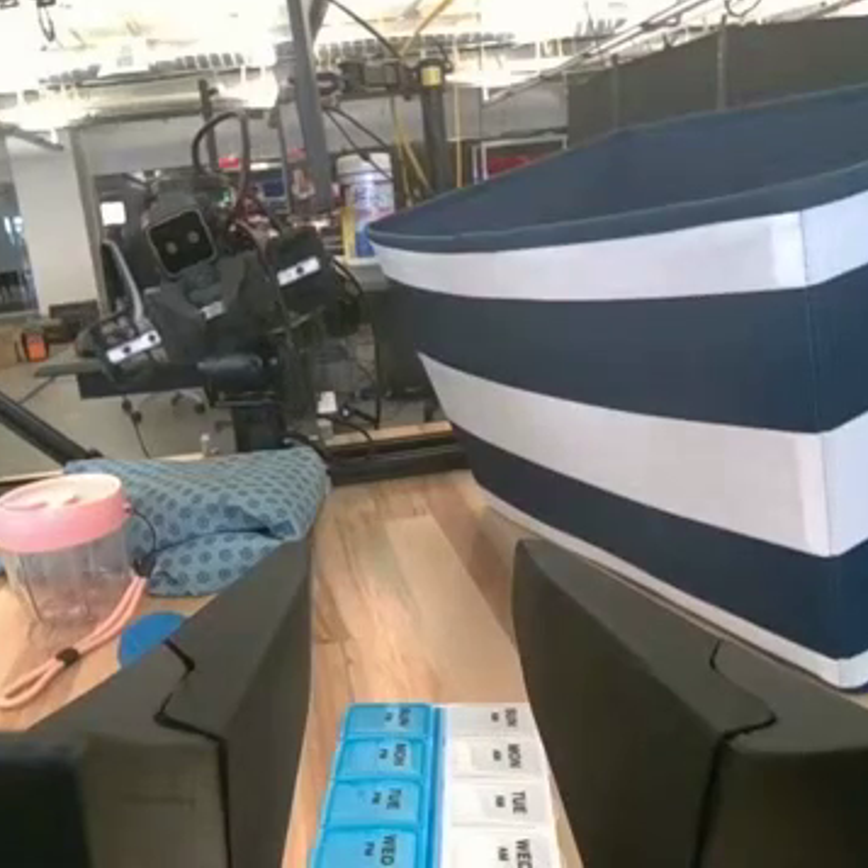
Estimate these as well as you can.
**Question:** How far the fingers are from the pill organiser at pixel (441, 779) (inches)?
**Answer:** approx. 9.4in

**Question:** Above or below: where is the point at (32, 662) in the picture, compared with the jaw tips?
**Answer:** below

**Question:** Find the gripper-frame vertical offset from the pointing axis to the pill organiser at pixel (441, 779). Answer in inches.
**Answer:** down 7.2in

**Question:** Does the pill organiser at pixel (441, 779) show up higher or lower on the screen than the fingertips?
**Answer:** lower

